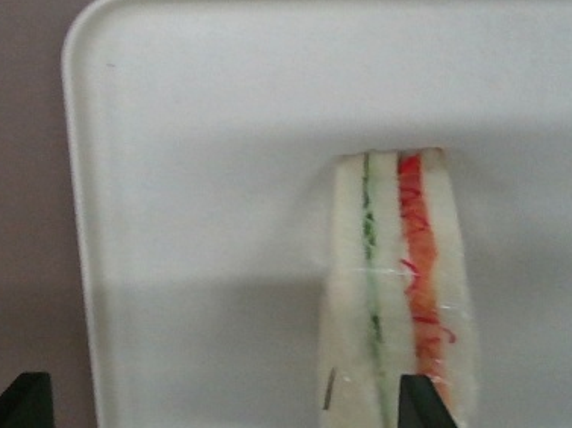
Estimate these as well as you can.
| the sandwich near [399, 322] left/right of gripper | right |
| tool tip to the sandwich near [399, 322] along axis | 4.9 centimeters |
